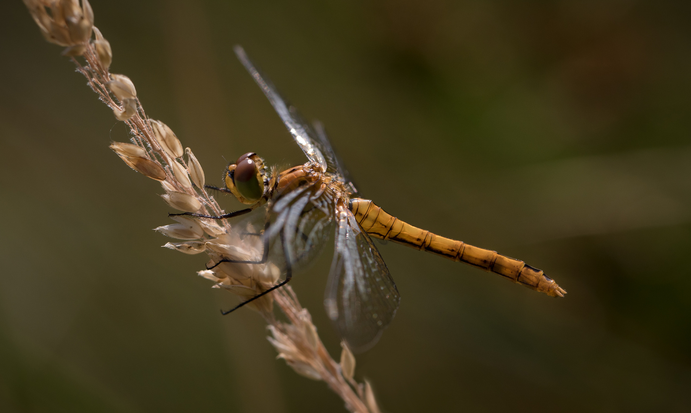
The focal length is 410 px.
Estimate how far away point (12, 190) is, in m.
0.049
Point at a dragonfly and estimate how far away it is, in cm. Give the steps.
Pixel: (350, 223)
Opposite edges: (236, 162), (562, 295)
Size in pixels = √((562 − 236)² + (295 − 162)²) = 352 px
True size ≈ 3.7 cm
Depth = focal length × true size / size in pixels = 410 × 3.7 / 352 = 4.3 cm
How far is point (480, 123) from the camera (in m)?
0.061
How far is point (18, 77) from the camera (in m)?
0.054
